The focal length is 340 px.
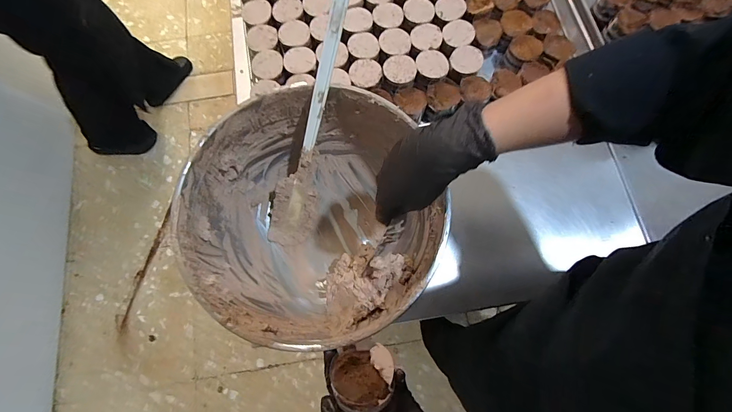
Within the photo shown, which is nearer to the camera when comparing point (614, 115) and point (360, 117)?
point (614, 115)

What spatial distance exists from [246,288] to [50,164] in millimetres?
1549

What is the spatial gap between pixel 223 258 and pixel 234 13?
528 millimetres

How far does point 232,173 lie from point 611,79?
1.534ft

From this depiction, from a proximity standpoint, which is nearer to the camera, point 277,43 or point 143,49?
point 277,43

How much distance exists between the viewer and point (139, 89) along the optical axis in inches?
48.83

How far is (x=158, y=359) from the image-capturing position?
1208 millimetres

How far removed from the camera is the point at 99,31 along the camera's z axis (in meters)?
1.064

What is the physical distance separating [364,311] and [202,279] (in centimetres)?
20.8

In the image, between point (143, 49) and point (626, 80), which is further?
point (143, 49)

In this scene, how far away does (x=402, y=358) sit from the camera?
1191 mm

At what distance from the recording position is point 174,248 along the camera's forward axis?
398 mm

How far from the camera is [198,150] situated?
437 mm

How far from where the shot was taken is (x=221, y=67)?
1521 mm

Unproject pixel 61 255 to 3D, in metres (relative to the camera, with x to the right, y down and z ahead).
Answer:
(-1.356, 0.220, 1.506)

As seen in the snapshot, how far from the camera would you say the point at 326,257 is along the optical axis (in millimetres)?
571

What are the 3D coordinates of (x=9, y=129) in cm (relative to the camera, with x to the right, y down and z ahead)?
(-137.7, -29.3, 130.7)

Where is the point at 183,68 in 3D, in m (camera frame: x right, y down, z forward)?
(-0.774, -0.582, 1.439)

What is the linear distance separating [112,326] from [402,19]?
4.637ft

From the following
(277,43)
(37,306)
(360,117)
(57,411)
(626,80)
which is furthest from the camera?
(37,306)

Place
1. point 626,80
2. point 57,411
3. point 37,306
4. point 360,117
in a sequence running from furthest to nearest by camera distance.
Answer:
1. point 37,306
2. point 57,411
3. point 360,117
4. point 626,80

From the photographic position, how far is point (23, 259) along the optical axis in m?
1.405

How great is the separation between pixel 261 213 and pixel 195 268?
0.172 meters
